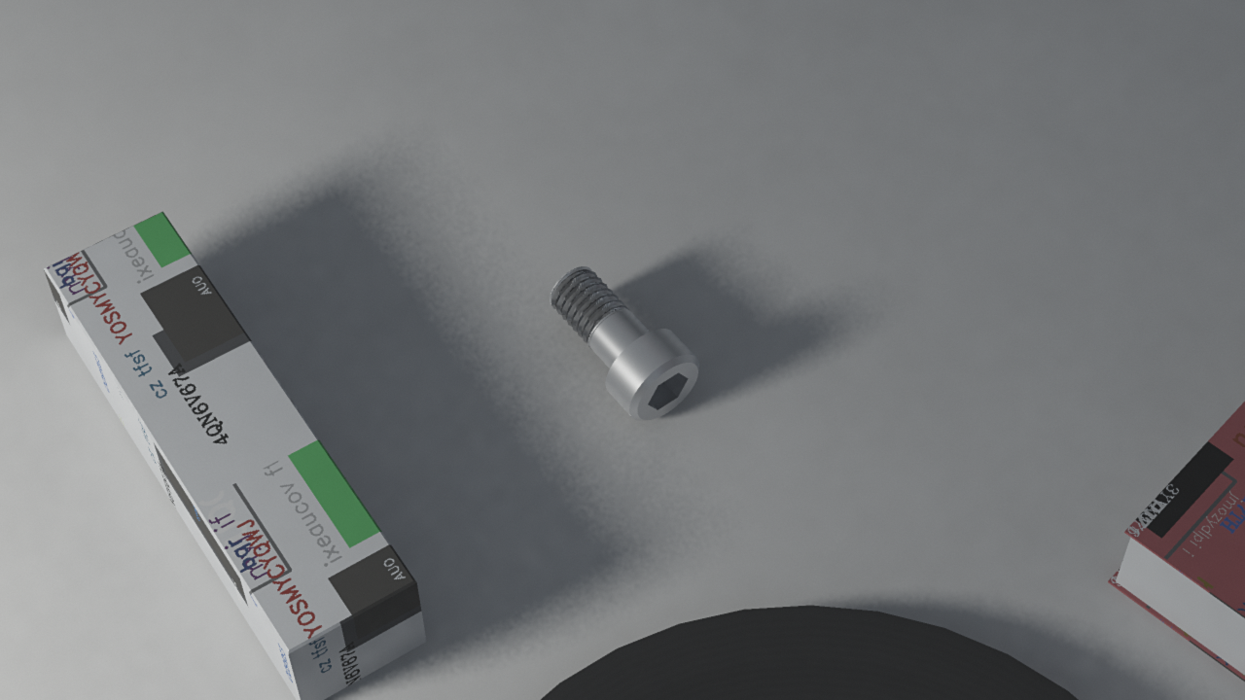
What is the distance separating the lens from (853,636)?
76.3 centimetres

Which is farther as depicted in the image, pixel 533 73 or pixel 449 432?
pixel 533 73

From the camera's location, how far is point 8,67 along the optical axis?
0.925m

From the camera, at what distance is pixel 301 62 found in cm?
92.5

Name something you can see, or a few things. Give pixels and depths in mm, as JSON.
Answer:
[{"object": "box", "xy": [237, 460], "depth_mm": 770}]

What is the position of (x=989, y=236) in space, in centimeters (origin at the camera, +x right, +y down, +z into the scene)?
(13.8, -4.2, 87.3)

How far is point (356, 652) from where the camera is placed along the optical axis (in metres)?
0.755

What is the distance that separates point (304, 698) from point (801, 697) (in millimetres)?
161

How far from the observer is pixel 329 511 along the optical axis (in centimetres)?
75.8

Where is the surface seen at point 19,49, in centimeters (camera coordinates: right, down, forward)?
(-24.1, -12.0, 93.0)

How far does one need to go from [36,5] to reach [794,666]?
423 millimetres

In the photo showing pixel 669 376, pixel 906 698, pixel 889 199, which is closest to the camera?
pixel 906 698

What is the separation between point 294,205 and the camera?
2.900 ft

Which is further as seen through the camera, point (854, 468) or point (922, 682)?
point (854, 468)

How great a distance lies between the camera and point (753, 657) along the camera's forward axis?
0.760m

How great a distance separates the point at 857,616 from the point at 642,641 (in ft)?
0.234

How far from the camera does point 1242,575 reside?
0.751m

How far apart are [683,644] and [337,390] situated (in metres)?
0.165
